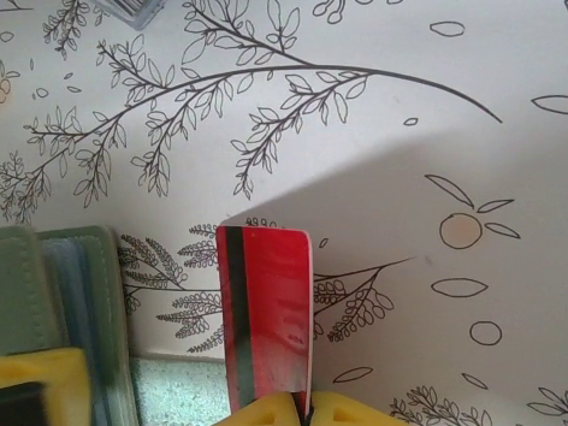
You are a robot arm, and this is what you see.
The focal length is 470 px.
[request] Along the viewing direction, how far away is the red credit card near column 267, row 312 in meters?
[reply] 0.11 m
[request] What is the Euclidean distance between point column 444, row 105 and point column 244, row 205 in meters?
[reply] 0.05 m
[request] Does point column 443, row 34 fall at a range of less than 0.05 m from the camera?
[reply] No
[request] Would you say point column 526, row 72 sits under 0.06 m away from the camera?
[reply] No
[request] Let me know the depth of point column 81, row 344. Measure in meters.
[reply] 0.14 m
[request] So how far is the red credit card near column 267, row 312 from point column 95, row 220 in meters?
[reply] 0.07 m
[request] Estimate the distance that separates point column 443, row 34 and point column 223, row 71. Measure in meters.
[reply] 0.05 m
